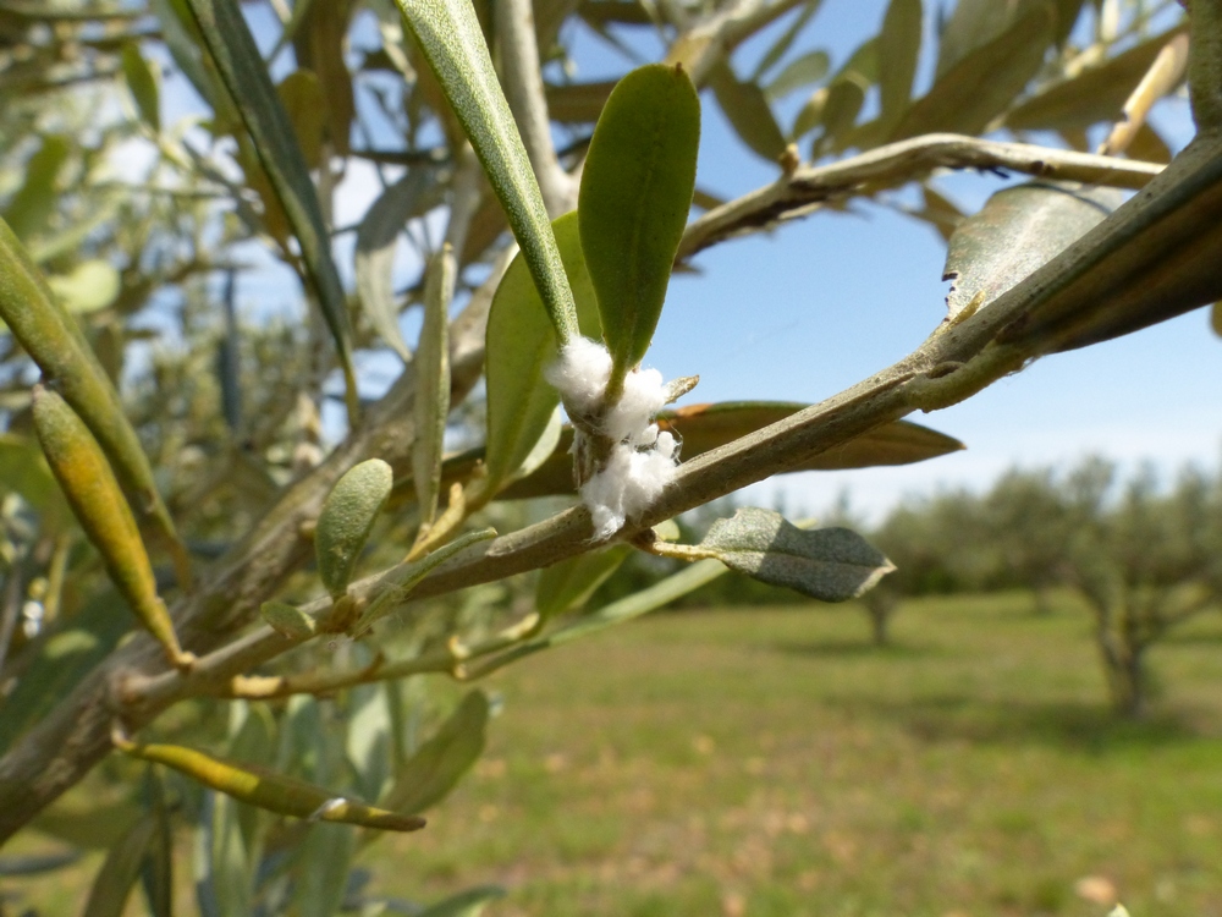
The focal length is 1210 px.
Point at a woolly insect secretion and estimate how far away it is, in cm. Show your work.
Pixel: (622, 433)
Opposite edges: (588, 338), (637, 514)
Size in the image = √((637 - 588)² + (514 - 338)²) = 183 px
Real size ≈ 2.1 cm
Depth = focal length × real size / size in the image = 1210 × 2.1 / 183 = 13.9 cm
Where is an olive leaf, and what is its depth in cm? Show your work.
Pixel: (638, 203)
Opposite edges: (614, 394), (655, 64)
Size in the image = √((655 - 614)² + (394 - 64)²) = 333 px
Real size ≈ 3.7 cm
Depth = focal length × real size / size in the image = 1210 × 3.7 / 333 = 13.4 cm
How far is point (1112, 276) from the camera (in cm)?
12.0
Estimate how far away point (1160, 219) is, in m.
0.117
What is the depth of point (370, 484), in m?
0.149
